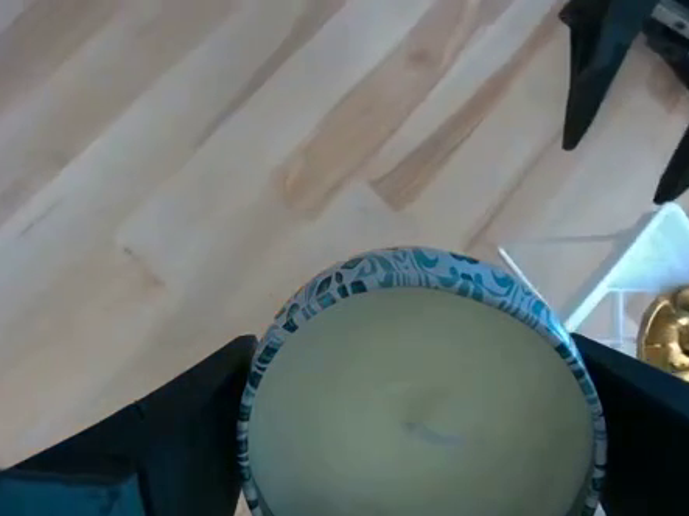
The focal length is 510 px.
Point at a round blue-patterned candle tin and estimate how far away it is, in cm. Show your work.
Position in the image: (419, 412)
Edge pixels: (240, 403), (599, 403)
Apparent size = 599 - 240 = 359 px
True size ~ 5.7 cm
Depth = focal length * true size / apparent size = 510 * 5.7 / 359 = 8.1 cm
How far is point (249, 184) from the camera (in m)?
0.338
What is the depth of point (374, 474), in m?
0.085
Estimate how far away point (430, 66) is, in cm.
38.1
